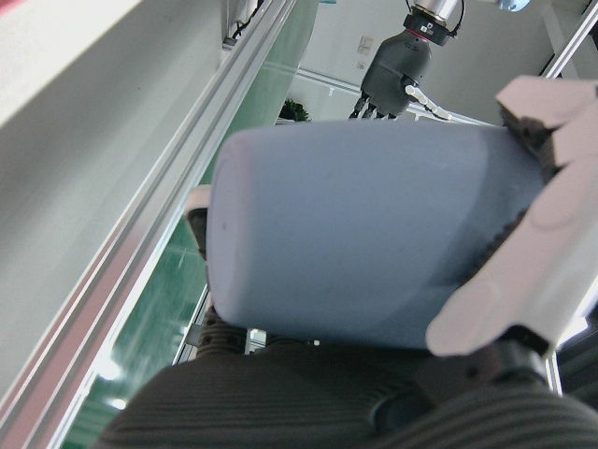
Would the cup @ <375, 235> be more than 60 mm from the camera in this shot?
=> Yes.
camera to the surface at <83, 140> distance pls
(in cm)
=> 59.3 cm.
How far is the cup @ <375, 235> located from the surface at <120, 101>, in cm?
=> 66.9 cm.
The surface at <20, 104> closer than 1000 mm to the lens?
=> Yes.
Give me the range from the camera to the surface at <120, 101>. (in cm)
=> 66.2 cm.
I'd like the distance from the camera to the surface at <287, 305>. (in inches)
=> 3.9 in.
